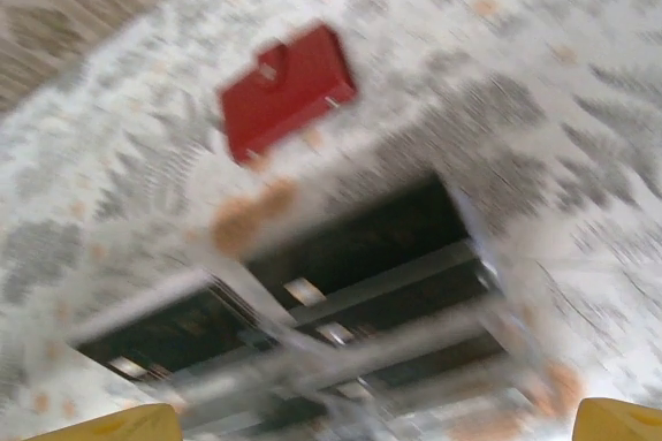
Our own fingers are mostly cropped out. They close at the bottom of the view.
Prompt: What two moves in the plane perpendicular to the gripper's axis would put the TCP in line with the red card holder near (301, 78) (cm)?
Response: 5.0 centimetres to the left; 4.7 centimetres up.

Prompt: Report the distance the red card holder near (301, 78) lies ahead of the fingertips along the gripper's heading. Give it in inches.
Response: 10.9 inches.

